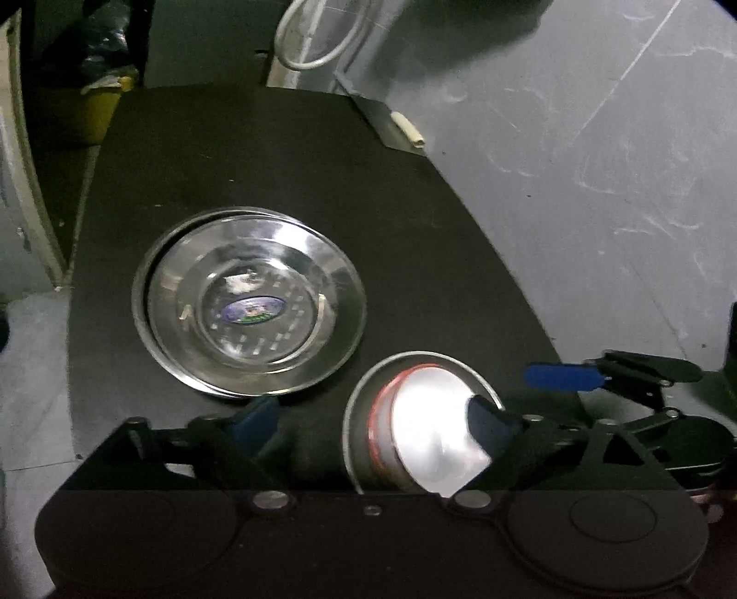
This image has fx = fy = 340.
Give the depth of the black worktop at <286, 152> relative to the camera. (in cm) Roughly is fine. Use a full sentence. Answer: Relative to the camera, the black worktop at <286, 152> sits at a depth of 38 cm.
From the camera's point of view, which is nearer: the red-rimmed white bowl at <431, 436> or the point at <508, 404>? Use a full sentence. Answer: In the depth comparison of the red-rimmed white bowl at <431, 436> and the point at <508, 404>, the closer one is the red-rimmed white bowl at <431, 436>.
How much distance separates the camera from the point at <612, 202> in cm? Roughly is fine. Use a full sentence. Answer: The point at <612, 202> appears at a camera distance of 29 cm.
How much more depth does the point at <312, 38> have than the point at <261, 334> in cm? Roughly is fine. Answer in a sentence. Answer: The depth of the point at <312, 38> minus the depth of the point at <261, 334> comes out to 34 cm.
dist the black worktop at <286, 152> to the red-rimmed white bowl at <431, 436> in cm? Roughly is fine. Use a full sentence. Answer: The Euclidean distance from the black worktop at <286, 152> to the red-rimmed white bowl at <431, 436> measures 37 cm.
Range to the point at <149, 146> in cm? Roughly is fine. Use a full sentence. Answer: The point at <149, 146> has a depth from the camera of 31 cm.
